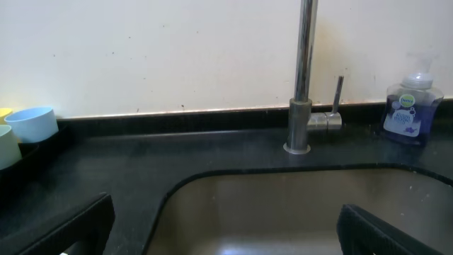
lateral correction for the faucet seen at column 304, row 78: right
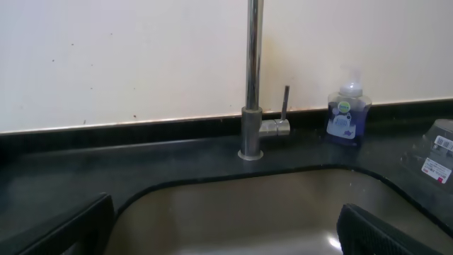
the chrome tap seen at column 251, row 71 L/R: right
